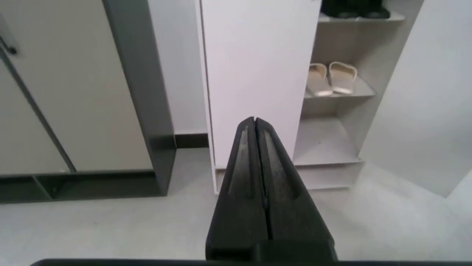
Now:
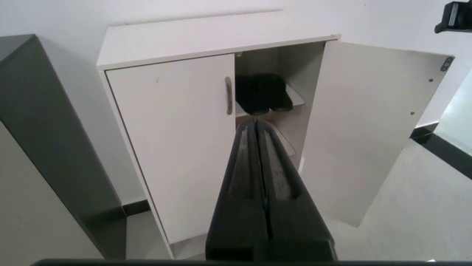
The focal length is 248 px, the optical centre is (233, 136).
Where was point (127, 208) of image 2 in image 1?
[179, 139]
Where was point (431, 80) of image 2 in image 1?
out of view
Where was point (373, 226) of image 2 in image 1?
[457, 213]
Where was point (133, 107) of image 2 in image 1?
out of view
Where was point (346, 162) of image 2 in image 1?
[448, 95]
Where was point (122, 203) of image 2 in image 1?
[175, 132]
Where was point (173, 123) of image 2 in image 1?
out of view
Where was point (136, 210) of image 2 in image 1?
[185, 145]
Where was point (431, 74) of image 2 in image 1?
out of view
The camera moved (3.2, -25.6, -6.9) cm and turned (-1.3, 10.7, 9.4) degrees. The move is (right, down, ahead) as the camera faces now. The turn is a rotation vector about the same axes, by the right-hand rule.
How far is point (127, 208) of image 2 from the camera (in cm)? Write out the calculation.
In image 1: (179, 139)
Lens distortion: small
With the camera's turn undone = (179, 139) rotated by (1.3, -10.7, -9.4) degrees = (129, 147)
Parallax in y = 147 - 208 = -61 px
Pixels from centre = 147 - 136 = 11 px
Depth = (focal length * move down - pixels from centre * move ahead) / parallax = (248 * (-25.6) - 11 * (-6.9)) / (-61) = (-6348.8 - (-75.9)) / (-61) = -6272.9 / (-61) = 102.8 cm
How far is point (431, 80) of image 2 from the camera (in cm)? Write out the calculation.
In image 1: out of view, so can't triangulate
Estimated depth: about 49.7 cm
